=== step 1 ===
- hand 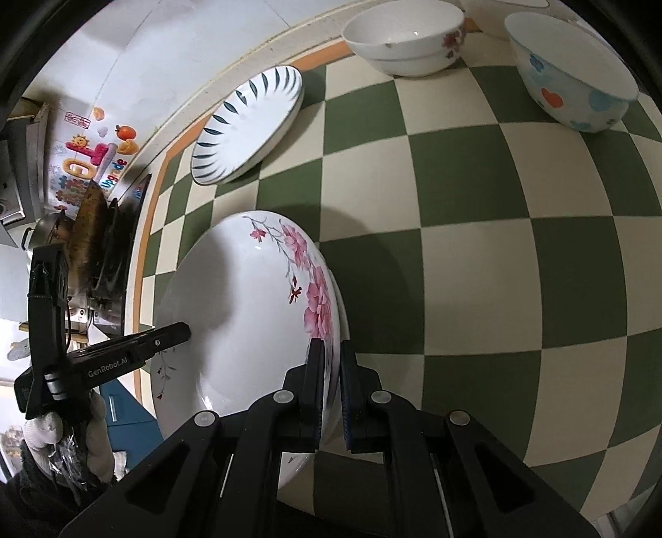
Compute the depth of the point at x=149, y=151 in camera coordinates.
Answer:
45.2 cm
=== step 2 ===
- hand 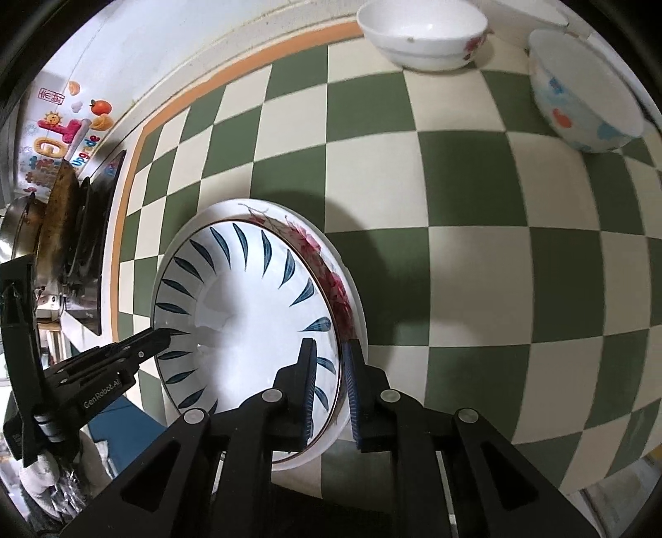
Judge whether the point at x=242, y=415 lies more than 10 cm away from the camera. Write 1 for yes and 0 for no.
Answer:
0
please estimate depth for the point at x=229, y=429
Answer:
6.4 cm
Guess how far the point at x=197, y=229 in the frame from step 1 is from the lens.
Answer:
28.5 cm
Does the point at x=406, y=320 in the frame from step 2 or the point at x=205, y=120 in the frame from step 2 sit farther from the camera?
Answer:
the point at x=205, y=120 in the frame from step 2
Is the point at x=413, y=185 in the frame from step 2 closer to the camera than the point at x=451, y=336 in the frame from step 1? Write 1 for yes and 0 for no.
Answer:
0
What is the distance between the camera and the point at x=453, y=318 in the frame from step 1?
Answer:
13.8 cm
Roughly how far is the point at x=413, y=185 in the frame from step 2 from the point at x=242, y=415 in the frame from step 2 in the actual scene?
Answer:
17.2 cm
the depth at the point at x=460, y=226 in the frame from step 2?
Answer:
15.4 cm
